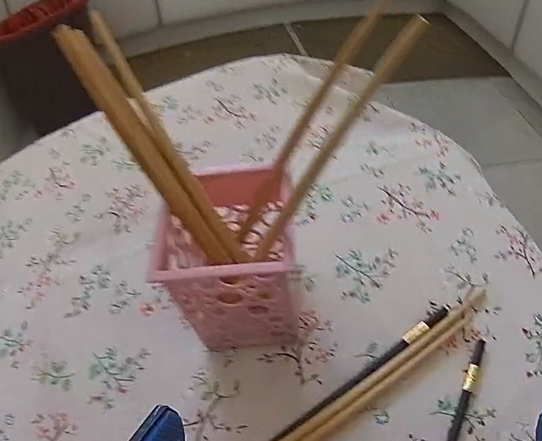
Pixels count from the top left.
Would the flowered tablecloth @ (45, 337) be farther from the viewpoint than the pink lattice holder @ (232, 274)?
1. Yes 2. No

1.

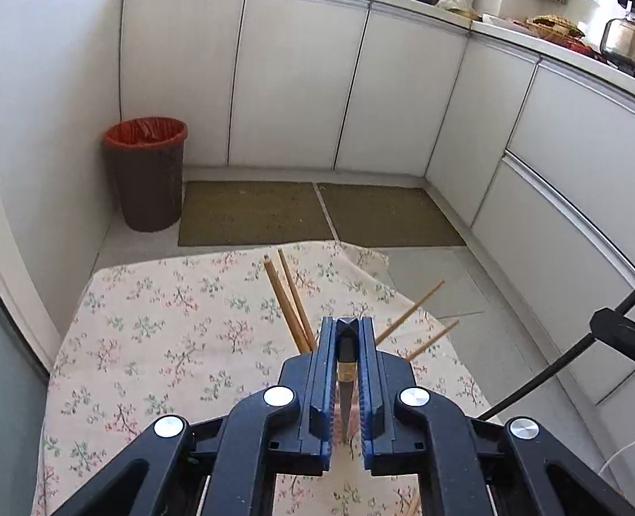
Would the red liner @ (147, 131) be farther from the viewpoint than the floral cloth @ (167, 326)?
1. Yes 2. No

1.

